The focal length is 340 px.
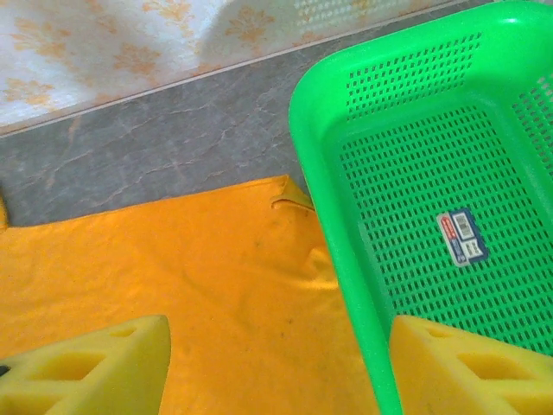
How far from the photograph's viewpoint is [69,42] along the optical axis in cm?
36.1

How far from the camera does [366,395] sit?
1.050 feet

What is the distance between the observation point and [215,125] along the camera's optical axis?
41.3 centimetres

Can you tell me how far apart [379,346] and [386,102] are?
0.247 m

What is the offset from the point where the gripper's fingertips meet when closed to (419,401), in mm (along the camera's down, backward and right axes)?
(10, 17, 31)

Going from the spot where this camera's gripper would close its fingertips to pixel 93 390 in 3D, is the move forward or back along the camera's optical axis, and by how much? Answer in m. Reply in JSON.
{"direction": "back", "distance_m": 0.036}

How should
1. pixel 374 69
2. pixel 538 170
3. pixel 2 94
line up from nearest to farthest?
1. pixel 374 69
2. pixel 538 170
3. pixel 2 94

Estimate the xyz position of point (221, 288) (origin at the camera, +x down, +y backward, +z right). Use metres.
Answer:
(0.090, -0.362, -0.063)

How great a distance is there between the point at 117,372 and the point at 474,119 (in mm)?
412

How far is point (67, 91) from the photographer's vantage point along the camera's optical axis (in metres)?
0.422

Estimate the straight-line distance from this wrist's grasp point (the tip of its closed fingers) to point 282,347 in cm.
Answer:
26.9

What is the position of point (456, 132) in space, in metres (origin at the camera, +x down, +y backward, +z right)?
(-0.079, -0.369, 0.194)

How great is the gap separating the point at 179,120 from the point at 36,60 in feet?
0.533

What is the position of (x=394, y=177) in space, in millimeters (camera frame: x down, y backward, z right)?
(-29, -365, 124)

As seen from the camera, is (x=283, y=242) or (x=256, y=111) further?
(x=256, y=111)

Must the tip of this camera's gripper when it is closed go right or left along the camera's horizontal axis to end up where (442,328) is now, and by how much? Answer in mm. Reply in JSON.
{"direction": "right", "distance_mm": 39}

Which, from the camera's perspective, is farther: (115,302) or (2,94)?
(2,94)

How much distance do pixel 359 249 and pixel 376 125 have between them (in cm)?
14.1

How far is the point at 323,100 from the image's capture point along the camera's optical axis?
0.318m

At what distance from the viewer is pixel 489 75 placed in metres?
0.350

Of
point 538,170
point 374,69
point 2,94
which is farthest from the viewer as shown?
point 2,94

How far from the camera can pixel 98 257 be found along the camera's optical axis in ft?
1.272

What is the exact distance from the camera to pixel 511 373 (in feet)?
0.220

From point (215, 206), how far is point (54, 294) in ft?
0.690

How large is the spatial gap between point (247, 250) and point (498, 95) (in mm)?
319

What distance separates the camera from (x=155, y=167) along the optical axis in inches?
16.09

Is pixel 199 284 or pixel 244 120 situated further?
pixel 244 120
